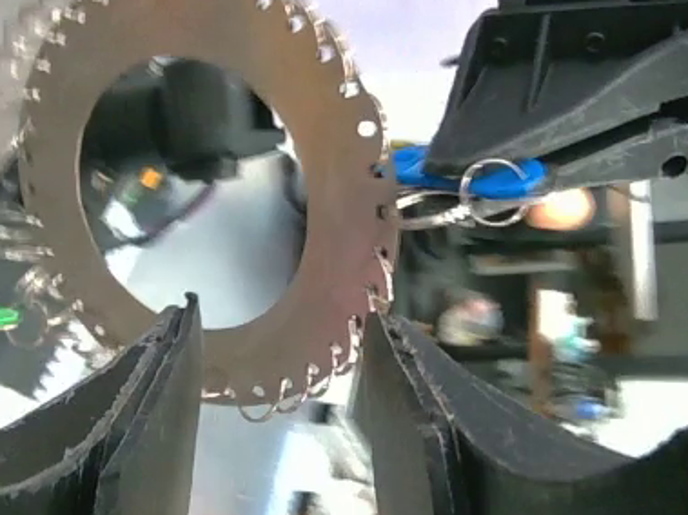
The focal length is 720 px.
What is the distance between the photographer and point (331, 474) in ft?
3.021

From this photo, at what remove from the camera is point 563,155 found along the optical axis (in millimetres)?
208

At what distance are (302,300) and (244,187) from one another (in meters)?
0.571

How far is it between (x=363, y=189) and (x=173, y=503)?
10.1cm

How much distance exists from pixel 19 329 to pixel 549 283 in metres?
2.612

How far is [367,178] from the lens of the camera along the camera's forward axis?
184 millimetres

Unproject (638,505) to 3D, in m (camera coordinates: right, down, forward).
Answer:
(0.017, 0.014, 0.042)

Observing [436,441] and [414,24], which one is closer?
[436,441]

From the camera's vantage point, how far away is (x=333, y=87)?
7.08 inches

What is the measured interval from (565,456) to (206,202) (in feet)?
2.070

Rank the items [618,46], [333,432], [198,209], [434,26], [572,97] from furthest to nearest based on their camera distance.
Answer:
[333,432] → [434,26] → [198,209] → [618,46] → [572,97]

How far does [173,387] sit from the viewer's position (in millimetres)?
103

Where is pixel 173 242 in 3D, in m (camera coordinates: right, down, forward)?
(-0.151, -0.014, 0.623)

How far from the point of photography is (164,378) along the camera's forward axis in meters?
0.099

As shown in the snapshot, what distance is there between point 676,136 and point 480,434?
170 mm

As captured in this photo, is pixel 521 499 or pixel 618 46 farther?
pixel 618 46

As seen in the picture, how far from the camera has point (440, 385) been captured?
0.322 ft

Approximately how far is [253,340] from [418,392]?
108 millimetres

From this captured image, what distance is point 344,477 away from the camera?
94.2cm

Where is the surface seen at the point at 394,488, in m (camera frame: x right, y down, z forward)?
(0.007, 0.033, 0.104)

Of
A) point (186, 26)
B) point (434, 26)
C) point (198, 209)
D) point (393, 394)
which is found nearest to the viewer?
point (393, 394)

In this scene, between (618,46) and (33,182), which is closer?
(33,182)

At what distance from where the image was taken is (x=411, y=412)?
91 mm
